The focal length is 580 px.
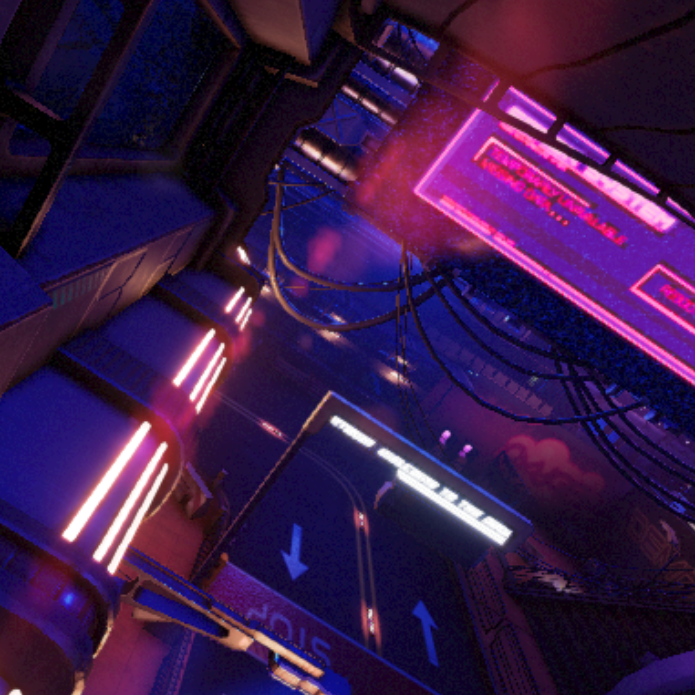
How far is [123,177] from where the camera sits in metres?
3.89

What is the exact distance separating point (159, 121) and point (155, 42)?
110cm

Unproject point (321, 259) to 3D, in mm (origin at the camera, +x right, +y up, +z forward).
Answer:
(-1704, 5389, 35234)

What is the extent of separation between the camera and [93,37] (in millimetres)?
2773

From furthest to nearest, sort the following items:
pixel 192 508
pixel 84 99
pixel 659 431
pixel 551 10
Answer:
pixel 659 431 > pixel 192 508 > pixel 551 10 > pixel 84 99

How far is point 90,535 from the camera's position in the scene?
2243 mm

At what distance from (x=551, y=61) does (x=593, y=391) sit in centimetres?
3700

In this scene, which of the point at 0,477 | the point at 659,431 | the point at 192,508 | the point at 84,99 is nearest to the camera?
the point at 84,99

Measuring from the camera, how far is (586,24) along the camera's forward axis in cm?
367

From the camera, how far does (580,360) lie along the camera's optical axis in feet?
45.5

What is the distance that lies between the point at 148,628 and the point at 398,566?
1274 centimetres

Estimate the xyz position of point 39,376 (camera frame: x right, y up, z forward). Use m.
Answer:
(-1.57, -0.15, 2.80)

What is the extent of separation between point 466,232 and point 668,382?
17.8 ft

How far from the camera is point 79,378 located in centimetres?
300

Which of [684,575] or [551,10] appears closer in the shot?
[551,10]

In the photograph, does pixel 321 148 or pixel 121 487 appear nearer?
pixel 121 487

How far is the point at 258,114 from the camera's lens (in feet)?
17.4

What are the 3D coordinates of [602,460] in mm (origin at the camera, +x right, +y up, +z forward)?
(15582, -6869, 39373)

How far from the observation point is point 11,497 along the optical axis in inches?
83.1

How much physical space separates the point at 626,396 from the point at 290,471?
2320 cm

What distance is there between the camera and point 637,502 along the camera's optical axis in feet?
128

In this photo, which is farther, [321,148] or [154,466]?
[321,148]

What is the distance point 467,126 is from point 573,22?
25.3 ft
